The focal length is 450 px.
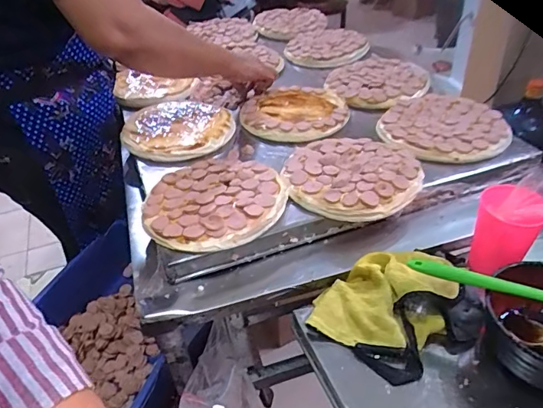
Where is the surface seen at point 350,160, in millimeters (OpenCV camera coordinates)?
(118, -65, 671)

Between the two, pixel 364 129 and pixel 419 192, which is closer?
pixel 419 192

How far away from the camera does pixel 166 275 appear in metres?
0.576

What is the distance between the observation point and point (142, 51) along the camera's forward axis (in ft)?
2.003

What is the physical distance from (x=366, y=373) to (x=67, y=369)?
318 millimetres

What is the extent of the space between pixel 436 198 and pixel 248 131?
342 mm

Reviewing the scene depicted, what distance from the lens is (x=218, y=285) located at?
22.51 inches

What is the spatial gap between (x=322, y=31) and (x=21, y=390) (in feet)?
3.579

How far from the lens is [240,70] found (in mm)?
839

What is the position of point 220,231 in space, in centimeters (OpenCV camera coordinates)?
(-6.4, 3.5, 56.7)

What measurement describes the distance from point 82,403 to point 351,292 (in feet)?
1.144

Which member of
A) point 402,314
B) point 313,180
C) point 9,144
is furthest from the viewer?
point 9,144

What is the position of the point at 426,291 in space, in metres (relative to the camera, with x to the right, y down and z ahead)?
(0.175, 0.098, 0.509)

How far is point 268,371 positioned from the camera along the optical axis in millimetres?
702

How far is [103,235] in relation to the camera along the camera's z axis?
0.928m

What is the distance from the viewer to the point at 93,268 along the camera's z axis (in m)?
0.944

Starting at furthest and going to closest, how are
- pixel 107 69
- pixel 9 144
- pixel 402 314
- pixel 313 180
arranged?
1. pixel 107 69
2. pixel 9 144
3. pixel 313 180
4. pixel 402 314

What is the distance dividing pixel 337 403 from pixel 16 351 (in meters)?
0.322

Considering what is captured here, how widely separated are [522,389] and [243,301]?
1.026ft

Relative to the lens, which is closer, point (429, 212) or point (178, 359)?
point (178, 359)

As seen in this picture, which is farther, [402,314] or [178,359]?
[178,359]

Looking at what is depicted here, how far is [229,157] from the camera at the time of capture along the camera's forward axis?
0.736 m

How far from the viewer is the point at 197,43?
0.698m
